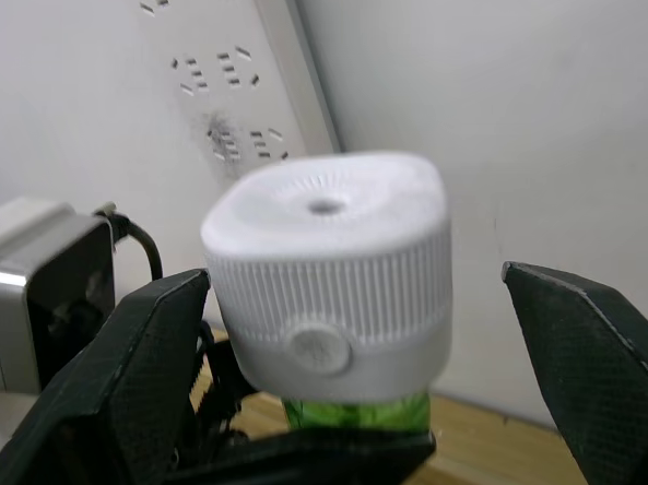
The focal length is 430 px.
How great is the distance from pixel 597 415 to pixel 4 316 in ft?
0.42

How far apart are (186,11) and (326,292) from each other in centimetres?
19.7

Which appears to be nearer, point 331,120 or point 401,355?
point 401,355

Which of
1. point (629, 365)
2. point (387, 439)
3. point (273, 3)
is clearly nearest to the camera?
point (629, 365)

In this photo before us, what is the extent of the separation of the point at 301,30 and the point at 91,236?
0.451 feet

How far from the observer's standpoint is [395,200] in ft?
0.29

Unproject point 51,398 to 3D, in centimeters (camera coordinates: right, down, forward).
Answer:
(-3.8, 2.2, 5.9)

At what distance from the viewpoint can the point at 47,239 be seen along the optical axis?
118 mm

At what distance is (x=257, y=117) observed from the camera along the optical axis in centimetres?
23.5

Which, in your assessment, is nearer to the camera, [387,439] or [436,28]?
[387,439]

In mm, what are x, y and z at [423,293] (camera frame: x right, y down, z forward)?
(19, 10, 81)

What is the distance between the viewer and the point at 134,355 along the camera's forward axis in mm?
66

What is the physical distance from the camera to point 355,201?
92mm

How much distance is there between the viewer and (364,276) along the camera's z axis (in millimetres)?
78

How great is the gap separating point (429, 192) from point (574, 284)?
0.03 metres

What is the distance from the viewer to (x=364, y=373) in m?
0.09

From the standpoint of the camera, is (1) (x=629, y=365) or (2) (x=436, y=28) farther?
(2) (x=436, y=28)

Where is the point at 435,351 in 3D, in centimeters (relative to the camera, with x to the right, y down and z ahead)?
(2.4, 2.3, 9.1)

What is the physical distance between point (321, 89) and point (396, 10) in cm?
5.5

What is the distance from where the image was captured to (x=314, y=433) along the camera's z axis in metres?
0.11

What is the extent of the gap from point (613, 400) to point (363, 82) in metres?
0.19

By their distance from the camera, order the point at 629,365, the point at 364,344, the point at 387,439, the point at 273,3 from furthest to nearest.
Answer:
1. the point at 273,3
2. the point at 387,439
3. the point at 364,344
4. the point at 629,365

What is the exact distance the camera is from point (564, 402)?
7.8 cm
